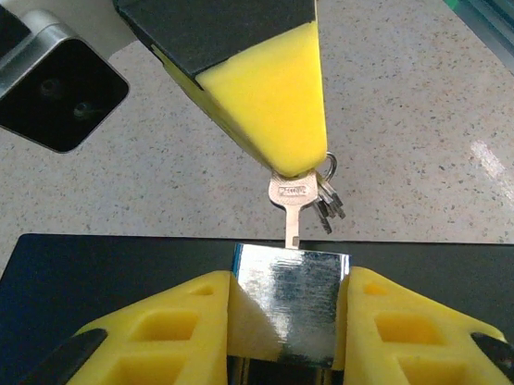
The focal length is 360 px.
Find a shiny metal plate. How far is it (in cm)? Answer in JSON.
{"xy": [286, 301], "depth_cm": 8.4}
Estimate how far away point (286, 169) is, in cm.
10.3
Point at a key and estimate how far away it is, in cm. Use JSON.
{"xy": [293, 194], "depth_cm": 10.3}
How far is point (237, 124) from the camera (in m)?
0.098
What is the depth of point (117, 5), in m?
0.110
